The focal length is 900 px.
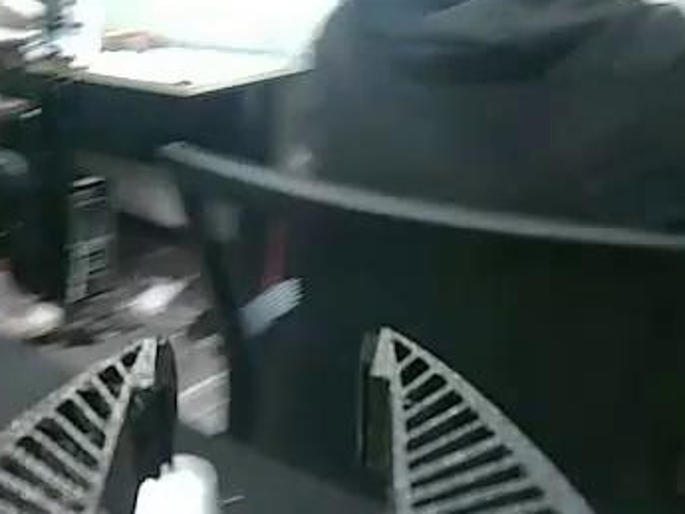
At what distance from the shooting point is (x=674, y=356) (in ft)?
2.265

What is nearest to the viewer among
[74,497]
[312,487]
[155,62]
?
[74,497]

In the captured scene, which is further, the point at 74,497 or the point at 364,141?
the point at 364,141

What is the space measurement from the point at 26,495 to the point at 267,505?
516mm

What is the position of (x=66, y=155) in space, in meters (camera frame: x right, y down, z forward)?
(-0.683, -0.250, 2.171)

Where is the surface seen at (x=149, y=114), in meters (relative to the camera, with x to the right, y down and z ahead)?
(-0.537, -0.399, 2.463)

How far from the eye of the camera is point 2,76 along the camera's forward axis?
2115 mm

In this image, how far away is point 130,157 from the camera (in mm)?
2561

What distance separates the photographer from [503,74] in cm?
70.5

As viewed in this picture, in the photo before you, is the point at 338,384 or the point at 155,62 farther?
the point at 155,62

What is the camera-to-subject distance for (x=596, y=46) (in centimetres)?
68.6

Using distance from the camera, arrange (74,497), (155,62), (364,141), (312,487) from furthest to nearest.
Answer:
(155,62) → (364,141) → (312,487) → (74,497)

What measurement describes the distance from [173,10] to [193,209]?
1.982m

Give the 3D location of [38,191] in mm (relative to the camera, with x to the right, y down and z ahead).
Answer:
(-723, -155, 2088)

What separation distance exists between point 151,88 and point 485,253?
1.552 m

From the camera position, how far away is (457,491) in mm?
99

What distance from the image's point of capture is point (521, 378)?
0.701 metres

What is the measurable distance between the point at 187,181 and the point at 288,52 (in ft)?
5.800

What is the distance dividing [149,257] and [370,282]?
183.6 cm

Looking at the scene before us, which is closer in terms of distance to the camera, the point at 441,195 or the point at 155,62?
the point at 441,195

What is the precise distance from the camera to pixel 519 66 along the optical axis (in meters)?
0.700

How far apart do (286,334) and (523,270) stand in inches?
9.28

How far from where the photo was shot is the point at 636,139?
2.199 feet
